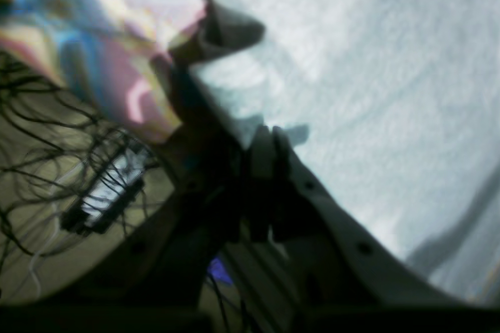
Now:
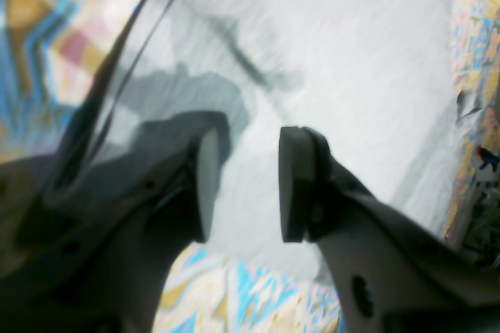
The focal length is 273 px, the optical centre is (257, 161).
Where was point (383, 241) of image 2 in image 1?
on the gripper
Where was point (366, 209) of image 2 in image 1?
on the gripper
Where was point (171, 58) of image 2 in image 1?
out of view
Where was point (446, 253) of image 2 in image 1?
on the gripper
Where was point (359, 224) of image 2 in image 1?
on the gripper
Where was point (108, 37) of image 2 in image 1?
out of view
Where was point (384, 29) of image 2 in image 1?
out of view
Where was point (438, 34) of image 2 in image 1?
out of view
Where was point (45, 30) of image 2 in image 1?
out of view
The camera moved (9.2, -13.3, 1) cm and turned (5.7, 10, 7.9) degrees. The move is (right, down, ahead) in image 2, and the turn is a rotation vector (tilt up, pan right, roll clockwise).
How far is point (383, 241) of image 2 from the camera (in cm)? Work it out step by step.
Match in image 1: it moves with the camera, so can't triangulate
Depth by eye ≈ 6.5 cm
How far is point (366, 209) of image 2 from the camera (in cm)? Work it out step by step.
Match in image 1: it moves with the camera, so can't triangulate
Depth by eye ≈ 7.2 cm
